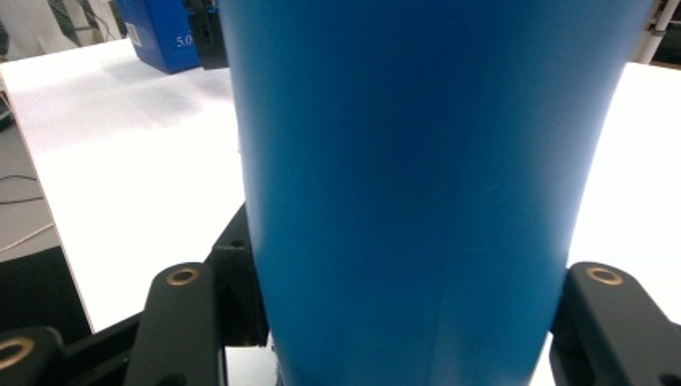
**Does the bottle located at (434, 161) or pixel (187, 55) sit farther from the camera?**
Pixel (187, 55)

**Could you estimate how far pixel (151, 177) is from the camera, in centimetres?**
27.5 centimetres

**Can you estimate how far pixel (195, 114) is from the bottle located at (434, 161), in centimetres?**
36.3 centimetres

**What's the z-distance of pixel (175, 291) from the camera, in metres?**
0.069 metres

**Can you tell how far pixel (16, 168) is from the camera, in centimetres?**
173.4 centimetres

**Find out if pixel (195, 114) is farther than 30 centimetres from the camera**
Yes

